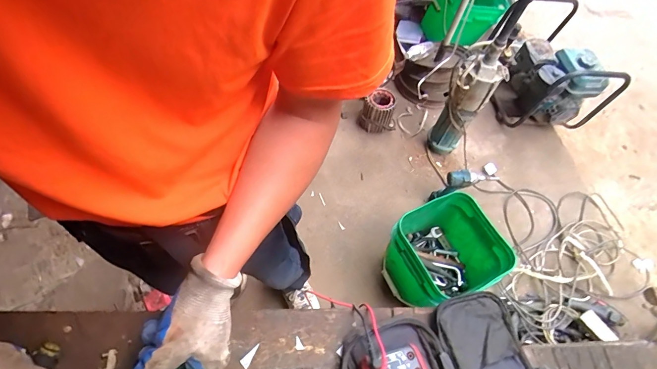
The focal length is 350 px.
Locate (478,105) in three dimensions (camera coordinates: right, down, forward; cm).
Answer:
(47.2, -24.8, 109.5)

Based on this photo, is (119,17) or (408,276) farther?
(408,276)

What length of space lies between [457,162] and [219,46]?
1.333 m

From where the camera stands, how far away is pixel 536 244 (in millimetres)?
1239

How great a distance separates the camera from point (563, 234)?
124.0 centimetres

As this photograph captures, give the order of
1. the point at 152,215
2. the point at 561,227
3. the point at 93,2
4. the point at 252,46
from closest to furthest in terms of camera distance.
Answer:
the point at 93,2, the point at 252,46, the point at 152,215, the point at 561,227

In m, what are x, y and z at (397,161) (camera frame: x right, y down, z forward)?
(0.279, -0.094, 1.417)

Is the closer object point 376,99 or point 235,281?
point 235,281

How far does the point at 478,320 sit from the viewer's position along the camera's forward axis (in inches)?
17.26

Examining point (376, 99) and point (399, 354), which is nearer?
point (399, 354)

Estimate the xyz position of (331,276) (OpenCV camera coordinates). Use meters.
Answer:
(0.010, 0.325, 1.233)

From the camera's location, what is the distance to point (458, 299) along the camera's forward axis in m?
0.450

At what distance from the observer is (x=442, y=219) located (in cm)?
118.4

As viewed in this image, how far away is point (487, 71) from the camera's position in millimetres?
979

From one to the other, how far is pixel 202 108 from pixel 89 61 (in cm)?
8.7

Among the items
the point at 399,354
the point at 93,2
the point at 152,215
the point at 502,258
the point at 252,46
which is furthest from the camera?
the point at 502,258

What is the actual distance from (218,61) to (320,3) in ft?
0.270

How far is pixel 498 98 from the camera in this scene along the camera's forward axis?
5.106 ft

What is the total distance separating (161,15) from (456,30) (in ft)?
4.013

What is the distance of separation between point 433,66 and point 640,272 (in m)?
1.041

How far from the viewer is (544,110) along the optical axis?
1.313 m

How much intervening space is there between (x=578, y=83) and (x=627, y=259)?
603 mm

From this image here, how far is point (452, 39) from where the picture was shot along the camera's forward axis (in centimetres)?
124.5
